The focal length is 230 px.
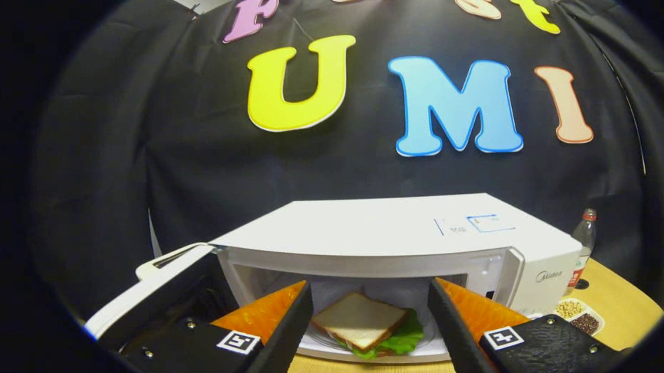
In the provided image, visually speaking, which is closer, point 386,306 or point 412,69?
point 386,306

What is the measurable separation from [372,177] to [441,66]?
0.383 m

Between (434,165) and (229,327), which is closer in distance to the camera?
(229,327)

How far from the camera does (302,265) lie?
201 mm

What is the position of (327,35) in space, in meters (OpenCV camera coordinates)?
(-0.036, -0.505, 0.541)

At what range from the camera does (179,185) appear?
2.184 feet

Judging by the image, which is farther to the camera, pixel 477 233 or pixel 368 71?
pixel 368 71

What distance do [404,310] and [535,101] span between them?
0.667 metres

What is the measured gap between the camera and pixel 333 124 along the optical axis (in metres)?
0.543

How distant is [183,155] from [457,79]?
0.869m

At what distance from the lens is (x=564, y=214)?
15.05 inches

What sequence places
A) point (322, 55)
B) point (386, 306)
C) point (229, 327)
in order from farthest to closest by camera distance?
1. point (322, 55)
2. point (386, 306)
3. point (229, 327)

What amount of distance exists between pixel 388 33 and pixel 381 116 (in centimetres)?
30.3

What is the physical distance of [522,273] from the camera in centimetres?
13.1

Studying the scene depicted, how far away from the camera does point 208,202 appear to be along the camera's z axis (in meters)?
0.650

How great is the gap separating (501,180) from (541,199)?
0.477 ft

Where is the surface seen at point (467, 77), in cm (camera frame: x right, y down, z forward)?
(33.6, -32.6, 45.3)

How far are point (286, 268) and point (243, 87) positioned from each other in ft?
2.050

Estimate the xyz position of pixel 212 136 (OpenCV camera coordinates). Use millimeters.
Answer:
(-378, -172, 631)

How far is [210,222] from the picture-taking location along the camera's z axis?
649mm

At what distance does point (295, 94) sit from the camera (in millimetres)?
563

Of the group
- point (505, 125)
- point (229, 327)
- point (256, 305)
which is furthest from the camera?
point (505, 125)

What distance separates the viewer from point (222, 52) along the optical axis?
2.080ft
